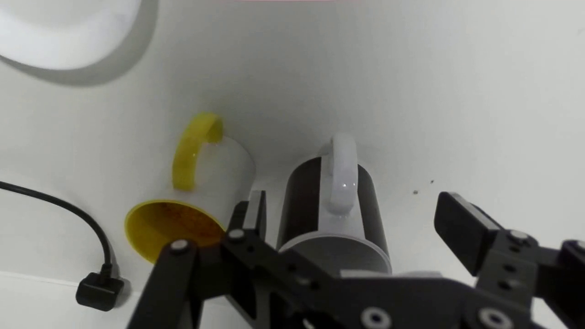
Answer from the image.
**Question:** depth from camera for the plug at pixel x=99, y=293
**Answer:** ~0.395 m.

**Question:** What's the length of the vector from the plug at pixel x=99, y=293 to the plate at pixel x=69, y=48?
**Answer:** ~0.303 m.

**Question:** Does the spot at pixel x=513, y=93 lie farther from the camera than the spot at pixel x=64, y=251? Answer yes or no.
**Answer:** No.

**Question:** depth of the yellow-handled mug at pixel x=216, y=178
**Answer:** ~0.239 m.

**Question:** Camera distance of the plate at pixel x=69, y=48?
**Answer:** ~0.243 m.

